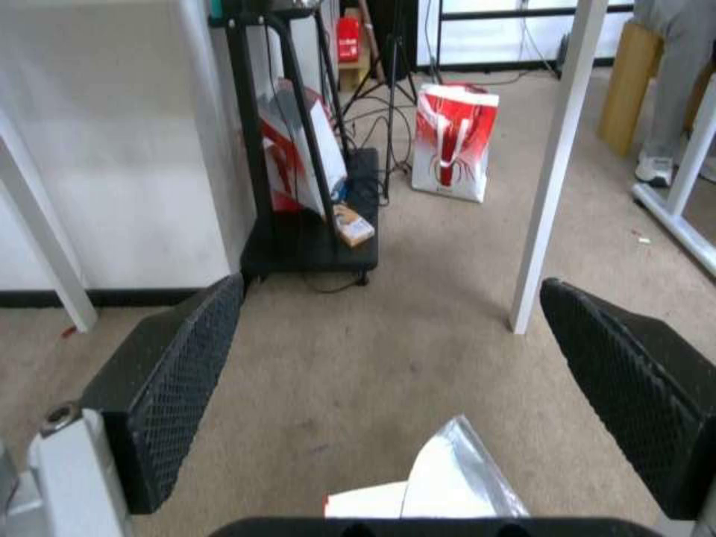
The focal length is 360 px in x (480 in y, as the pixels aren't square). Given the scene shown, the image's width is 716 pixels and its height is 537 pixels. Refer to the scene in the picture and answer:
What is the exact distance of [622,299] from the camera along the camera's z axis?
3.370 feet

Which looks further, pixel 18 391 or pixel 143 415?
pixel 18 391

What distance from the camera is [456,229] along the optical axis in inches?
51.53

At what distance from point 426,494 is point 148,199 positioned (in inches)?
34.53

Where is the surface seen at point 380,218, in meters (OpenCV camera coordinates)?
(0.078, -0.146, 1.373)

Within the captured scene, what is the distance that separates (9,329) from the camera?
41.28 inches

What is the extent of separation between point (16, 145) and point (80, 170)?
0.14 metres

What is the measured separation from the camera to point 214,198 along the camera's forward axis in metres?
0.94

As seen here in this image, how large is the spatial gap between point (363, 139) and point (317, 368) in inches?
45.76

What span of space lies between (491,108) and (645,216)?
653 millimetres

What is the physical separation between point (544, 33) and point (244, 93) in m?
2.47

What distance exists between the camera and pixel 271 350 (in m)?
0.96

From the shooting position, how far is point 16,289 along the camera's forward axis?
1.08 m

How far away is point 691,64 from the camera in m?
1.28

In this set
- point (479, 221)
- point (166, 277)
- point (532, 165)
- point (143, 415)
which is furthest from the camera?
point (532, 165)

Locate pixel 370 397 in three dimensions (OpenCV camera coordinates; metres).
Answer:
(0.026, 0.225, 0.854)

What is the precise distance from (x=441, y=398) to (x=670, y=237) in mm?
996

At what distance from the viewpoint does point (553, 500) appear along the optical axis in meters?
0.67

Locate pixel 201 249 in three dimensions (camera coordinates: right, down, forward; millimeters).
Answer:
(-437, -42, 1001)

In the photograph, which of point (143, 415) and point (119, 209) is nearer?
point (143, 415)

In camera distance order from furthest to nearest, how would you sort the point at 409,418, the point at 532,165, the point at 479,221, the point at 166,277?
1. the point at 532,165
2. the point at 479,221
3. the point at 166,277
4. the point at 409,418

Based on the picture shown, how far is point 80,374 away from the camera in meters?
0.93

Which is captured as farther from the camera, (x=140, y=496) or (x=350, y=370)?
(x=350, y=370)
